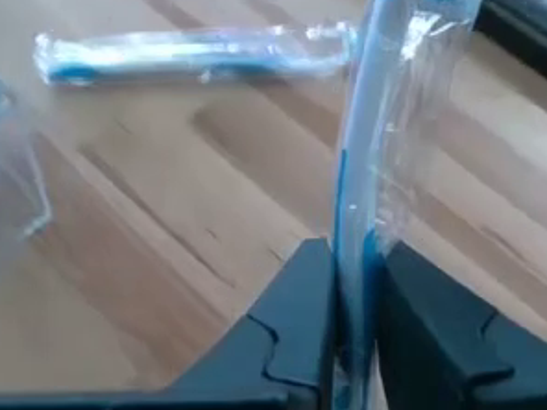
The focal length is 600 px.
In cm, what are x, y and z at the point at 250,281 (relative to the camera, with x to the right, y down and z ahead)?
(-0.9, 3.2, 25.4)

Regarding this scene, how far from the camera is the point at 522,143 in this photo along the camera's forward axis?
0.308 m

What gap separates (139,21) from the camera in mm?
317

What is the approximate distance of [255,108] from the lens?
299mm

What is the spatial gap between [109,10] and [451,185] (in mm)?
201

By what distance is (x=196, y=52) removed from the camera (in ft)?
1.000

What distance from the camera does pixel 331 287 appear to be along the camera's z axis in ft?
0.278

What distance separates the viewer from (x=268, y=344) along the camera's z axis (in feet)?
0.223

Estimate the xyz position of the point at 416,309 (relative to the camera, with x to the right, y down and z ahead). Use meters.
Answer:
(0.018, 0.013, 0.076)

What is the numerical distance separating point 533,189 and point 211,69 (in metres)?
0.173

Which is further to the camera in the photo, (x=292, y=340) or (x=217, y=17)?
(x=217, y=17)

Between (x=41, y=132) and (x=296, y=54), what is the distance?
0.434 ft

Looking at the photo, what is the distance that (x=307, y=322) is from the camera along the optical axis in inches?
2.87

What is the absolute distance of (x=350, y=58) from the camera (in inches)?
12.47

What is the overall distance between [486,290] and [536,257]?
0.110 ft

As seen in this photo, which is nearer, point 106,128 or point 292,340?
point 292,340

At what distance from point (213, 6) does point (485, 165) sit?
0.561 ft

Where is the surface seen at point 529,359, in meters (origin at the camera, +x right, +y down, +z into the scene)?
(0.027, 0.016, 0.064)

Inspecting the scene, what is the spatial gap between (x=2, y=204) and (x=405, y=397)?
22.0cm

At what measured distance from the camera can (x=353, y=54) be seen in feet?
1.043

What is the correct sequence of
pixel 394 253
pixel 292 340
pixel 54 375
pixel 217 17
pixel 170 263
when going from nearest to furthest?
1. pixel 292 340
2. pixel 394 253
3. pixel 54 375
4. pixel 170 263
5. pixel 217 17

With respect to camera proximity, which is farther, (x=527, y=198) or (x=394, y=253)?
(x=527, y=198)

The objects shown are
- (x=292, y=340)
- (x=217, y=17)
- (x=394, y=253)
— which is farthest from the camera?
(x=217, y=17)
